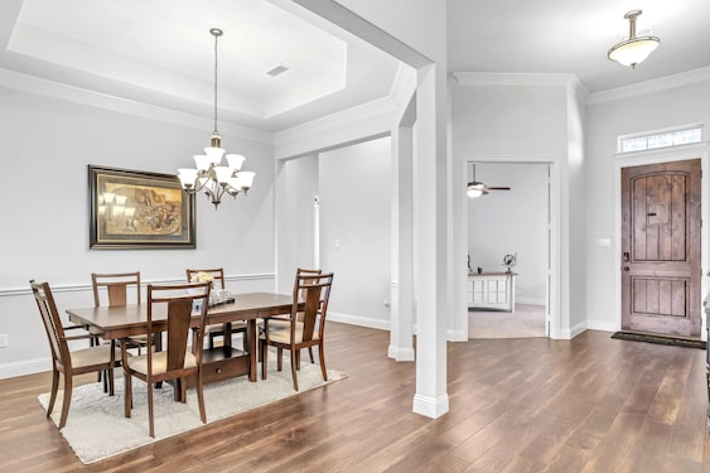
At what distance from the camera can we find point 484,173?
936 centimetres

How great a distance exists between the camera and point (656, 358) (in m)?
4.31

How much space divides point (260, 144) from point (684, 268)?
5792mm

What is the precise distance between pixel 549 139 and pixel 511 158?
54cm

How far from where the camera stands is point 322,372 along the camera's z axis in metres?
3.73

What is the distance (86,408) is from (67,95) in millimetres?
3161

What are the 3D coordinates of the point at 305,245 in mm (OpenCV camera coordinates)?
(-872, 162, 7367)

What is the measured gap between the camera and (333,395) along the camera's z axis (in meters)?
3.35

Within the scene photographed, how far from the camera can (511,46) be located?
4.44 metres

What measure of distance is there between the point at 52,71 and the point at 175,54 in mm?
1123

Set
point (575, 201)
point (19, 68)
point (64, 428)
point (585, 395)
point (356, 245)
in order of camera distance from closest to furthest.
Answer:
point (64, 428) → point (585, 395) → point (19, 68) → point (575, 201) → point (356, 245)

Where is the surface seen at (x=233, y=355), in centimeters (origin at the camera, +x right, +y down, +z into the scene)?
(-107, 105, 364)

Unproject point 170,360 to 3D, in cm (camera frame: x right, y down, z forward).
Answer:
(-123, 83, 275)

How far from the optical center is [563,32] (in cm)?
414

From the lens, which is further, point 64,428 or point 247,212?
point 247,212

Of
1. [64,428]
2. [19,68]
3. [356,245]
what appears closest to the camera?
[64,428]

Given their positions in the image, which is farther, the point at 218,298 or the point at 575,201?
the point at 575,201

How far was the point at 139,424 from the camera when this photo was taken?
9.08ft

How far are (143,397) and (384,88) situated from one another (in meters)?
3.71

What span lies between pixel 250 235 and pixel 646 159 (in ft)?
17.6

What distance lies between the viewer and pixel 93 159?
4493mm

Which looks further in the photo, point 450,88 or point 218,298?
point 450,88

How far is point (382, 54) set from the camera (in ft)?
12.3
